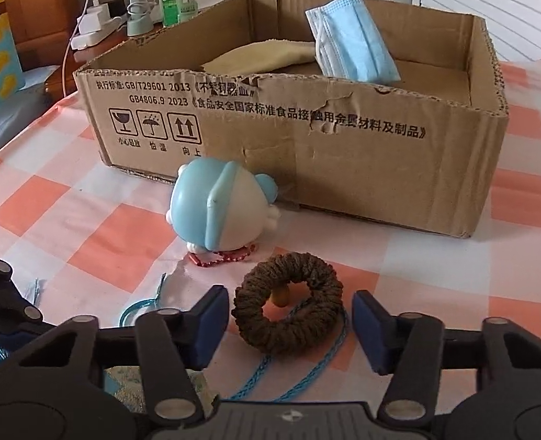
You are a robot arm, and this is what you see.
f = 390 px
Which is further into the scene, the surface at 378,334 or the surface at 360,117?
surface at 360,117
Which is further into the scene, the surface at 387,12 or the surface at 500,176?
surface at 387,12
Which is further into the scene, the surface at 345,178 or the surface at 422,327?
surface at 345,178
